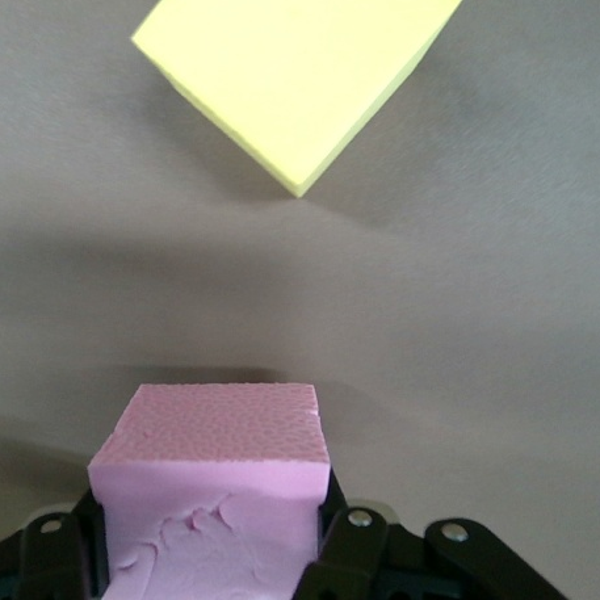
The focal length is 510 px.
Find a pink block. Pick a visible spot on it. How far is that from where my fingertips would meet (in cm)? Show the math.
Where the fingertips would meet: at (219, 471), depth: about 16.4 cm
Pink block: at (210, 474), depth: about 11.9 cm
Forward = object depth - fingertip depth = 11.9 - 16.4 = -4.5 cm
Right of the fingertips: about 0.1 cm
Down from the fingertips: about -1.6 cm
Distance = sqrt(forward^2 + right^2 + down^2) = sqrt((-4.5)^2 + 0.1^2 + (-1.6)^2) = 4.8 cm
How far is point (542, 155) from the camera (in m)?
0.183
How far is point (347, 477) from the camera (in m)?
0.205
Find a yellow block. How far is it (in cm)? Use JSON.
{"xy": [289, 55], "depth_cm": 13.1}
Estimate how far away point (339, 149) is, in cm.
15.7
